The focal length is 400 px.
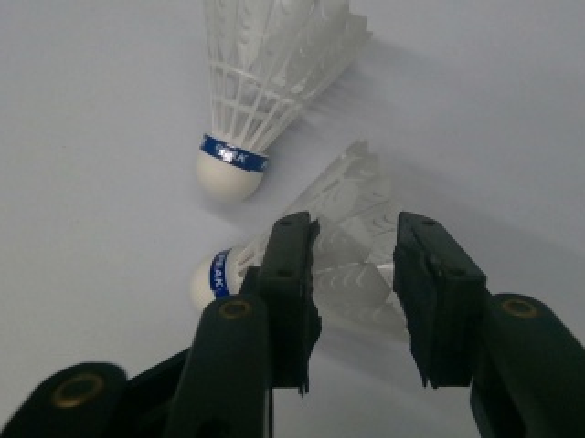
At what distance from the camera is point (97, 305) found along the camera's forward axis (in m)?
0.173

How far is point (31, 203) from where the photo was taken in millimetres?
188

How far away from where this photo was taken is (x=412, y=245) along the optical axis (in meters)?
0.086

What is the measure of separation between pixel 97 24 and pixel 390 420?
0.715 feet

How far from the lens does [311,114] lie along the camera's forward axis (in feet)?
0.547

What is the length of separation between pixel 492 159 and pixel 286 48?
0.089 m

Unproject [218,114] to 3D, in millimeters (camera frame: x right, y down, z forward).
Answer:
(-26, -37, 144)

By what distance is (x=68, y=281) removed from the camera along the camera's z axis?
0.581ft

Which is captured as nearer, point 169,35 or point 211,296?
point 211,296

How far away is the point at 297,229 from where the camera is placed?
94mm

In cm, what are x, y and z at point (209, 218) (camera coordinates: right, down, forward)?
(-3.4, 0.0, 16.9)

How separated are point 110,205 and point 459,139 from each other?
0.150 m

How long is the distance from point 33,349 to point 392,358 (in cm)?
14.9

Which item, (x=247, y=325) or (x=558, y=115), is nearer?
(x=247, y=325)

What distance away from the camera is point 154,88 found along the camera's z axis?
18.4 cm

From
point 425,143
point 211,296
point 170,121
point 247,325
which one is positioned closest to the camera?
point 247,325

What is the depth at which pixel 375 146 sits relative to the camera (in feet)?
0.522
